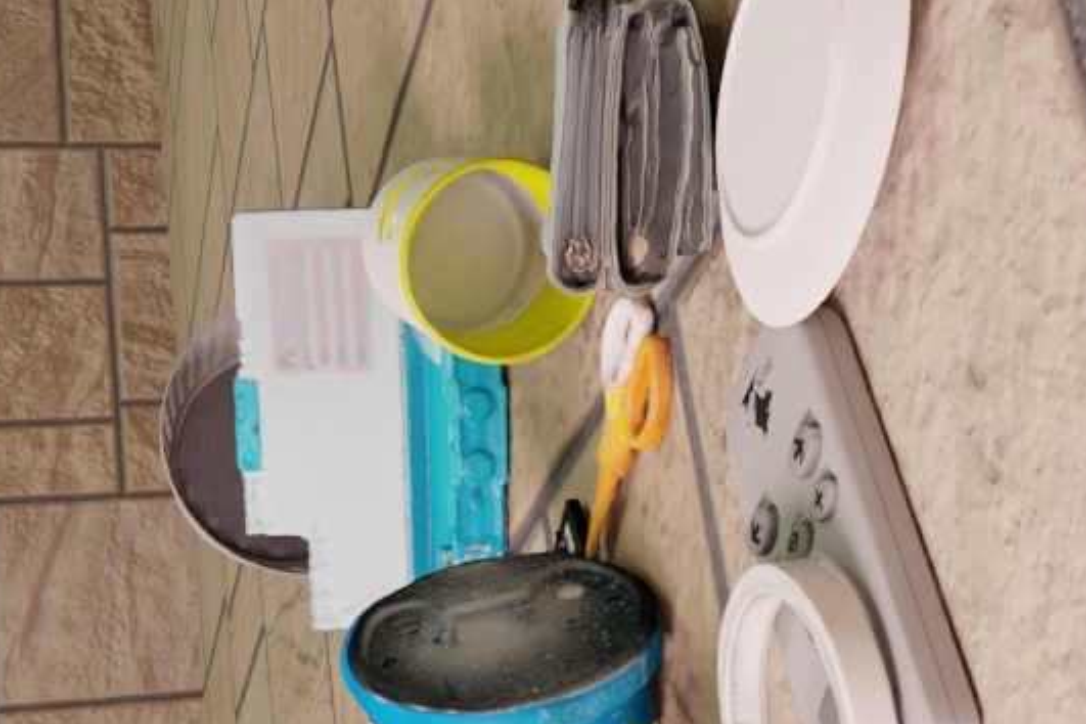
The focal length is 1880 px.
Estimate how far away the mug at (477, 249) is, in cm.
79.1
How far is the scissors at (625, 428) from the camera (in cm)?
73.1
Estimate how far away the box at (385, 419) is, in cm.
96.7
